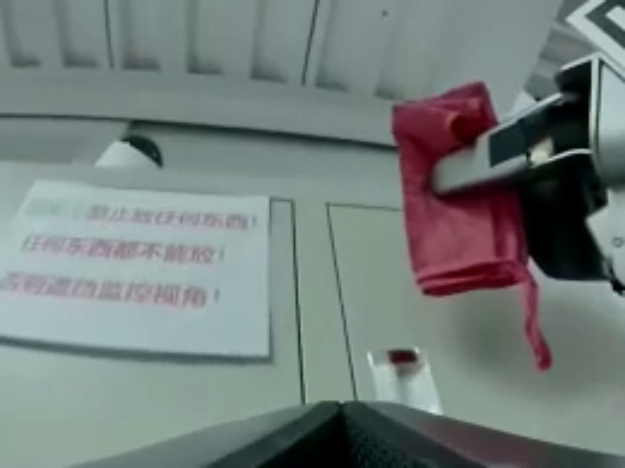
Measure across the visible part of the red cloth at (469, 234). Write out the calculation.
Actual size ≈ 7.0 cm
Opposite edges: (410, 247), (522, 223)
Size in pixels = √((522 − 410)² + (247 − 223)²) = 115 px
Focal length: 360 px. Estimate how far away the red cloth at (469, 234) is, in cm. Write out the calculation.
Distance = focal length × actual size ÷ size in pixels = 360 × 7.0 ÷ 115 = 21.9 cm
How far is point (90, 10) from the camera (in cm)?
102.6
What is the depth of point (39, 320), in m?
0.187
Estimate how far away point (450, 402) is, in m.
0.210
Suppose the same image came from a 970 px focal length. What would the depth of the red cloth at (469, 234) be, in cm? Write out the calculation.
Distance = focal length × actual size ÷ size in pixels = 970 × 7.0 ÷ 115 = 59.0 cm
